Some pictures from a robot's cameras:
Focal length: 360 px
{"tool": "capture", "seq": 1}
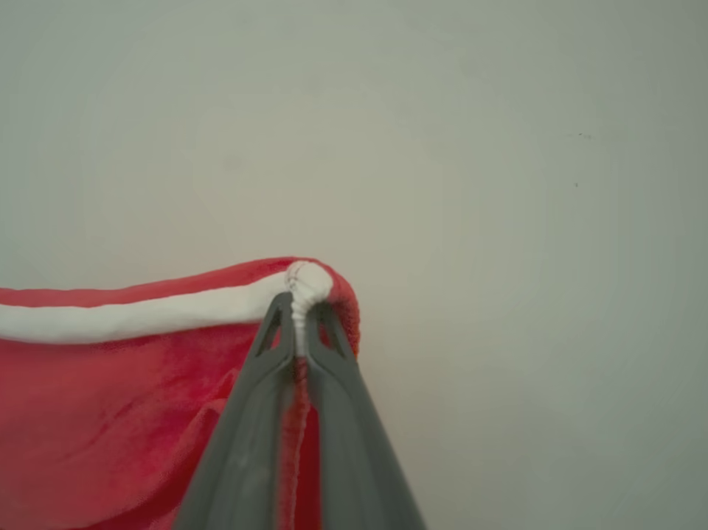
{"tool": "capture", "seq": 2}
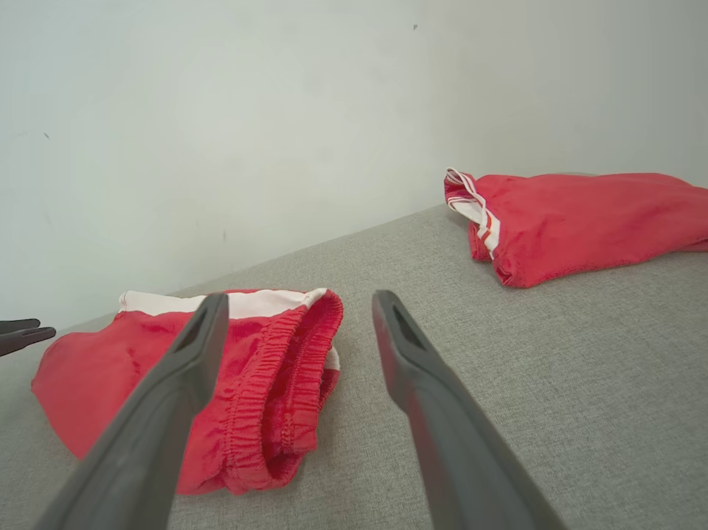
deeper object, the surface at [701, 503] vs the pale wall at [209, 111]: The pale wall at [209, 111]
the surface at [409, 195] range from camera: 640 mm
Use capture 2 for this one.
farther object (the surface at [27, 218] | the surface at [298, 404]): The surface at [27, 218]
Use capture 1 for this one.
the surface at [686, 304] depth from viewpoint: 239 mm
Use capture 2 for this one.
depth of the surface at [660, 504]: 148 mm
